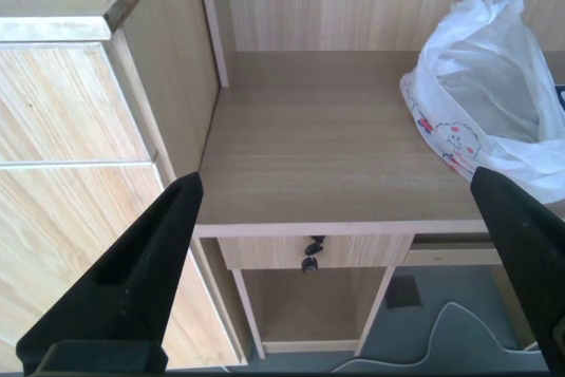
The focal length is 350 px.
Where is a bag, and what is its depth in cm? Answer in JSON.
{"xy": [494, 95], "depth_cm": 62.4}
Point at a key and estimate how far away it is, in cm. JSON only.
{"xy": [309, 251], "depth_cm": 50.5}
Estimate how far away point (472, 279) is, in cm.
116.7
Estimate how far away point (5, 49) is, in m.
0.280
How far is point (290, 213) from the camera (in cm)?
46.9
